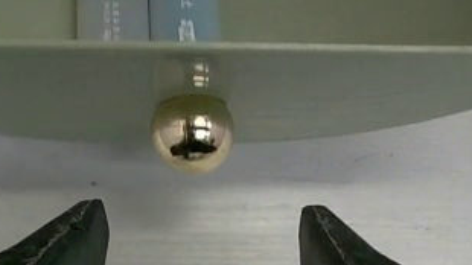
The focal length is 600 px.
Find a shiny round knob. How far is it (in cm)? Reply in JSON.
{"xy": [191, 122], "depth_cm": 15.6}
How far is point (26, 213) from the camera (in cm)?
20.8
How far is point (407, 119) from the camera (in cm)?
18.2
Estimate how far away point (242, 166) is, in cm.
22.2
